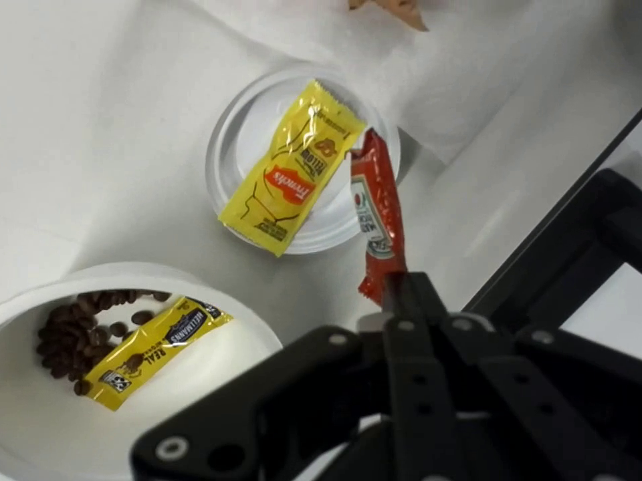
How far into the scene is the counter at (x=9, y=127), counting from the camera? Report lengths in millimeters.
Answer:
The depth is 205mm.
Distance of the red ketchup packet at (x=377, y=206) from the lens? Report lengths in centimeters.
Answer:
Estimated at 17.1cm.
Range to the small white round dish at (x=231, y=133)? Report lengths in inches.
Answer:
Somewhere near 8.6in.
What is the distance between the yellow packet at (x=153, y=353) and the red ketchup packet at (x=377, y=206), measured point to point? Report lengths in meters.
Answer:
Roughly 0.157m.
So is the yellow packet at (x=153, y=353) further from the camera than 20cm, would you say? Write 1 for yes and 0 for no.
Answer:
1
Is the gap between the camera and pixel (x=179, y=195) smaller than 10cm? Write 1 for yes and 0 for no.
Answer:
0
